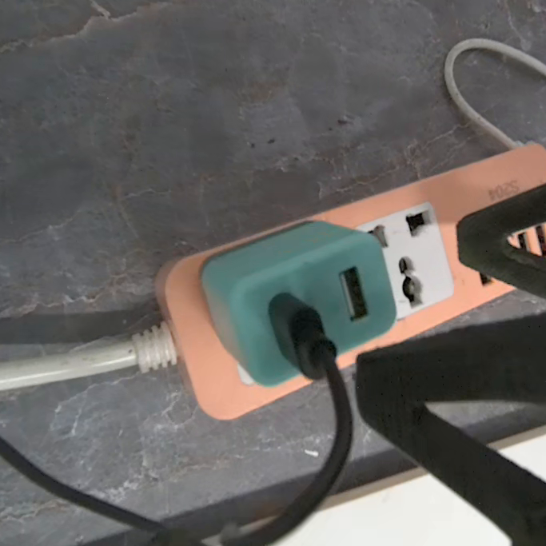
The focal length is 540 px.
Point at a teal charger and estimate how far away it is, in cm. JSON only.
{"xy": [322, 263], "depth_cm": 14.0}
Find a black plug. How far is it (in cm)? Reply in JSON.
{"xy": [306, 346], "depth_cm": 12.8}
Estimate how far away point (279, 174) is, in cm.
20.2
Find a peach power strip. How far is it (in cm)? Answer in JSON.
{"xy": [492, 179], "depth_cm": 20.4}
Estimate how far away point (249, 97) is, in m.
0.198
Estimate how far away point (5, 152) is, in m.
0.167
